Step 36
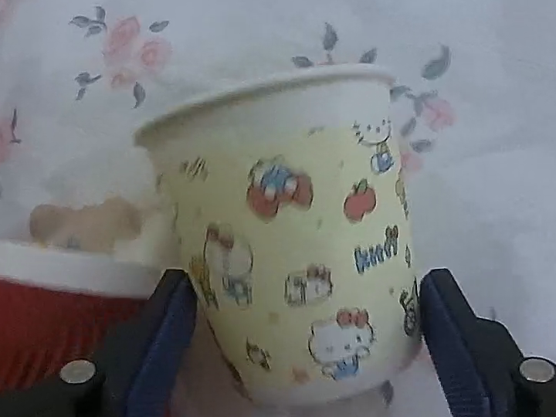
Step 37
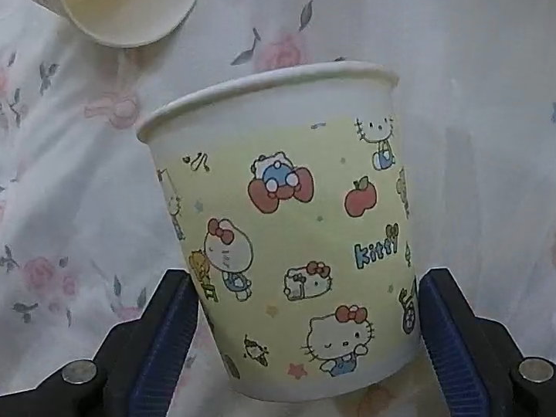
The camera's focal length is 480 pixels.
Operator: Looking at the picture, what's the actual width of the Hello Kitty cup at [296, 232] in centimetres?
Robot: About 5.3 centimeters.
